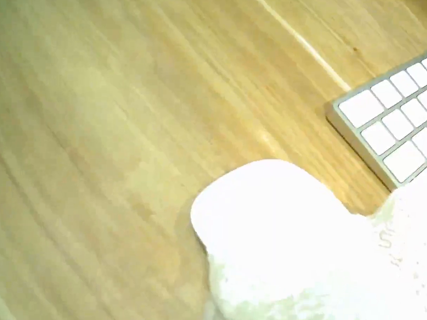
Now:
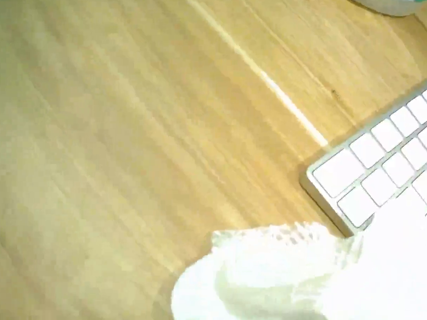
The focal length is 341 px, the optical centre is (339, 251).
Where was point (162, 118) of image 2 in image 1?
[208, 59]
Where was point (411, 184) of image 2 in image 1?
[426, 126]
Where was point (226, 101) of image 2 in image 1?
[262, 49]
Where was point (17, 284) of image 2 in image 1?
[76, 178]
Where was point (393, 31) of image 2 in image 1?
[407, 7]
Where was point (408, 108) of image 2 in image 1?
[422, 65]
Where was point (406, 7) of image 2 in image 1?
out of view
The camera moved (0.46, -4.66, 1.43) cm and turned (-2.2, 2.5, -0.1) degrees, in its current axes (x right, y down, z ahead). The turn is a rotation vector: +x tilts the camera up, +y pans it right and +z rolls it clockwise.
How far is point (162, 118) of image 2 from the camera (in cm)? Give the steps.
Same point in image 1: (208, 59)
Lens distortion: too large to triangulate
Depth by eye ~ 14.5 cm
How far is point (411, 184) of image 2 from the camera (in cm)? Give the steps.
Same point in image 1: (426, 126)
Lens distortion: small
Corrected for the turn = (426, 126) rotated by (2.2, -2.5, 0.1) degrees = (412, 112)
Shift in y = 112 - 184 = -72 px
Pixels from centre = 112 - 251 = -139 px
Depth = (focal length * move down - pixels from centre * move ahead) / shift = (341 * (-4.66) - (-139) * 1.43) / (-72) = (-1589.06 - (-198.77)) / (-72) = -1390.29 / (-72) = 19.3 cm
